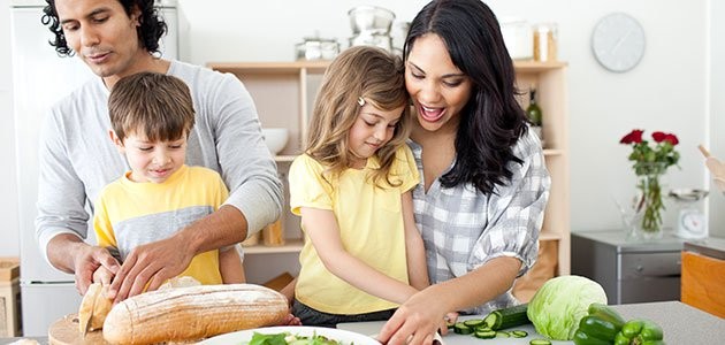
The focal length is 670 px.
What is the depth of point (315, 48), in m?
3.471
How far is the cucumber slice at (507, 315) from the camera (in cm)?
136.8
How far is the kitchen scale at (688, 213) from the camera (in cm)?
366.6
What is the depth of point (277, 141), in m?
3.506
